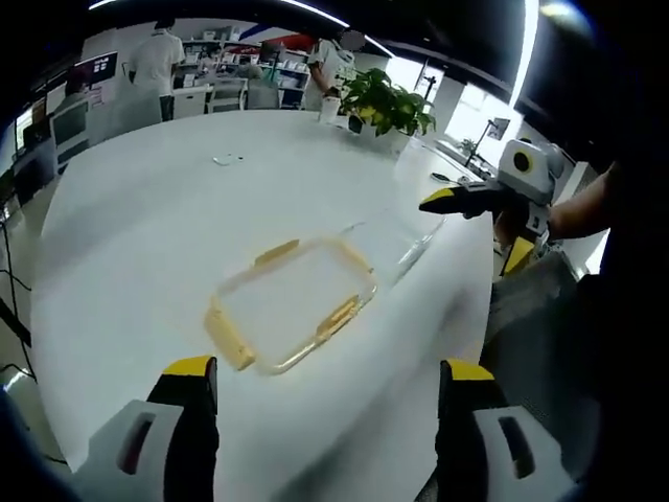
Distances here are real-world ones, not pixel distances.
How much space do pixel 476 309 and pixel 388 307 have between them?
18.2cm

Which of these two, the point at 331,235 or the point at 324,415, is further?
the point at 331,235

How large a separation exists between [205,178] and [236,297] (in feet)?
0.905

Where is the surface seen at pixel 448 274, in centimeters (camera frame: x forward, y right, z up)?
(35.1, 20.7, -2.6)

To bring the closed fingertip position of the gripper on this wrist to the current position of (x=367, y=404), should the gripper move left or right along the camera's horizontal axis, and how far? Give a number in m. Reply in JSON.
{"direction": "right", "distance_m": 0.036}

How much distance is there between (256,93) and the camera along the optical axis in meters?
1.809

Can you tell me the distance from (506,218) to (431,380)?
0.231 m

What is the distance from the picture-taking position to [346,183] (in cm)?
47.3

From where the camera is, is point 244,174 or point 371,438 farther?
point 244,174

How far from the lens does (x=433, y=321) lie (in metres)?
0.266

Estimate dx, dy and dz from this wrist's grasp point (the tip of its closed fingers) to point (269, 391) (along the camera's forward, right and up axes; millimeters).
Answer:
(37, -51, -63)

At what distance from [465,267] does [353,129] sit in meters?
0.847

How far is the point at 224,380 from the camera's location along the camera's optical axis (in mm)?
155

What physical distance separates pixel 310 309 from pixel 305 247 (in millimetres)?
94

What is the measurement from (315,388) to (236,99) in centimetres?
327.5

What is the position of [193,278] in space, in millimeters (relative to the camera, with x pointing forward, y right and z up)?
(213, -154, -21)

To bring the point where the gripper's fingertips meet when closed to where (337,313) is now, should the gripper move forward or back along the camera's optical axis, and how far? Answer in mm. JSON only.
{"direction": "forward", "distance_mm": 74}

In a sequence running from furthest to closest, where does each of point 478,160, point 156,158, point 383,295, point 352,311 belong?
point 478,160
point 156,158
point 383,295
point 352,311

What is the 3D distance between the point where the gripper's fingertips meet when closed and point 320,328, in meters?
0.064

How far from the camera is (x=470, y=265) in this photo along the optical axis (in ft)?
1.314

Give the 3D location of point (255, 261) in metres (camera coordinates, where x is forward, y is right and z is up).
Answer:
(0.220, -0.078, -0.003)

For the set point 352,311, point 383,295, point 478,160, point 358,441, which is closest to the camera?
point 358,441

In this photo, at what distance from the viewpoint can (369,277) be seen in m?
0.289

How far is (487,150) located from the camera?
10.643 ft

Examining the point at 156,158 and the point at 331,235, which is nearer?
the point at 331,235

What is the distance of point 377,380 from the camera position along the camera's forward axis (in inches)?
7.63

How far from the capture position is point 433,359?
0.740 ft
